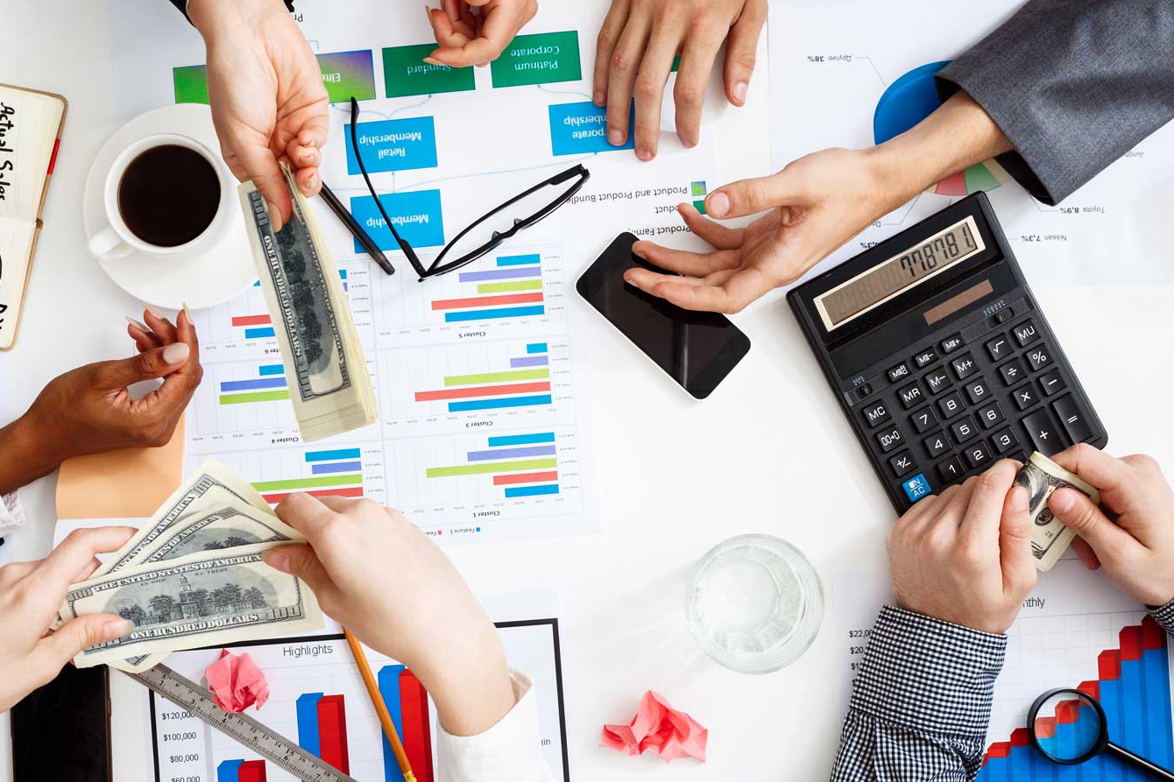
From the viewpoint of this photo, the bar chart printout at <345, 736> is 83.5cm away.
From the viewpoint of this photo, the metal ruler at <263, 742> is 82.8cm away.
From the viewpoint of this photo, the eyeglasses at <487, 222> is 83.9cm away.
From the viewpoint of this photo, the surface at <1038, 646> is 84.1cm away.
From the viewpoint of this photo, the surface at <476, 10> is 82.3cm away.
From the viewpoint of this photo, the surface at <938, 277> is 82.5cm away.
